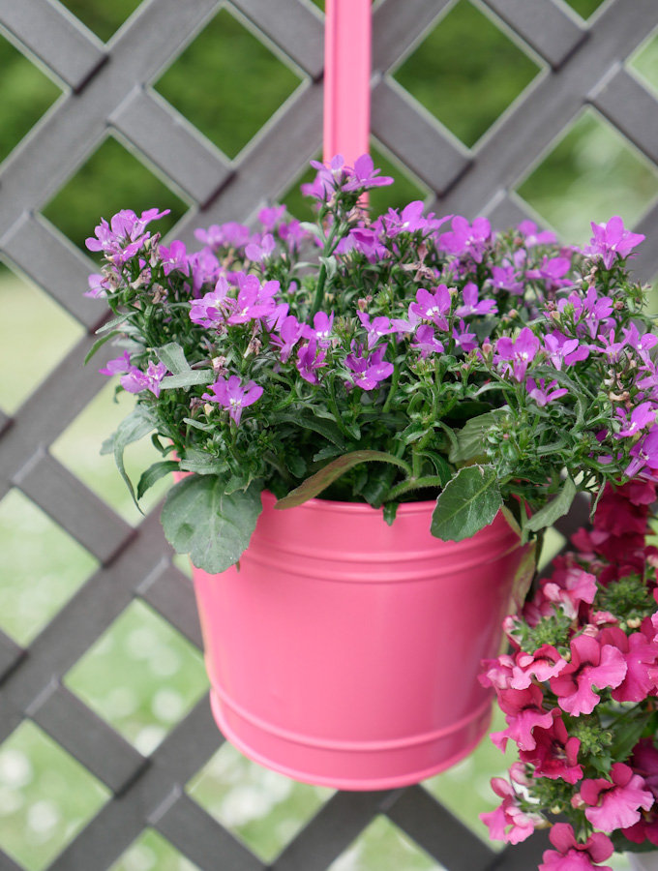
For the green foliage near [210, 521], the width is 4.0 cm.
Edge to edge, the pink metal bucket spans 14.9 cm.
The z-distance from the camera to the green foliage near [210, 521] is 51.2 cm.
